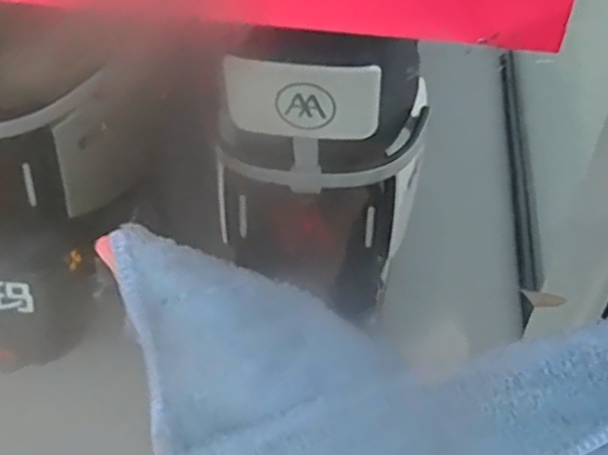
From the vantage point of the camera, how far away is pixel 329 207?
1119mm

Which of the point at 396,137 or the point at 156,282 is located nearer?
the point at 156,282

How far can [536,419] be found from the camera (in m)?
0.249

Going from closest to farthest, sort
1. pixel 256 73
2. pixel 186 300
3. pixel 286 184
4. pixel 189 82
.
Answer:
pixel 186 300 → pixel 256 73 → pixel 286 184 → pixel 189 82

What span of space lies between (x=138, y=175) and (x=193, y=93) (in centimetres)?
21.4

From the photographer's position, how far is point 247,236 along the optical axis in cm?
122.8

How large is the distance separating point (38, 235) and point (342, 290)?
60.5cm

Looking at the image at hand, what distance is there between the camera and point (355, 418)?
0.846 feet

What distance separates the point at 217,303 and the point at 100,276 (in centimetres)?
134.1

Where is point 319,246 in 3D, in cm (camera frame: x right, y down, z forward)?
(2.9, 3.3, 117.7)

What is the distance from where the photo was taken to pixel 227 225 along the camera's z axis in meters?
1.246

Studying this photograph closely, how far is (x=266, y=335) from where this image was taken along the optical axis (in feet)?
0.901

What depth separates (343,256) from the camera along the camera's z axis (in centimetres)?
116.0

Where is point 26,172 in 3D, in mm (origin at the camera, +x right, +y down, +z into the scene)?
(-467, -92, 1286)

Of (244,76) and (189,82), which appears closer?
(244,76)

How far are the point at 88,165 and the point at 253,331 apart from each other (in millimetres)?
1145

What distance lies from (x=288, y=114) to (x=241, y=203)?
0.261 meters

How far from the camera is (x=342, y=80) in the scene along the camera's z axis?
0.943 meters

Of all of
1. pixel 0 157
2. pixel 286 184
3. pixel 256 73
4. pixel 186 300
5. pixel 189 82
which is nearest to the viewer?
pixel 186 300

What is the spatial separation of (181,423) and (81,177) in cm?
110.7

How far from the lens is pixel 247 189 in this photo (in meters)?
1.172

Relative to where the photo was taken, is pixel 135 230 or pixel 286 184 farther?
pixel 286 184

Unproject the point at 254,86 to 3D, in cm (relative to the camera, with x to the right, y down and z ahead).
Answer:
(-6.2, -18.6, 95.7)
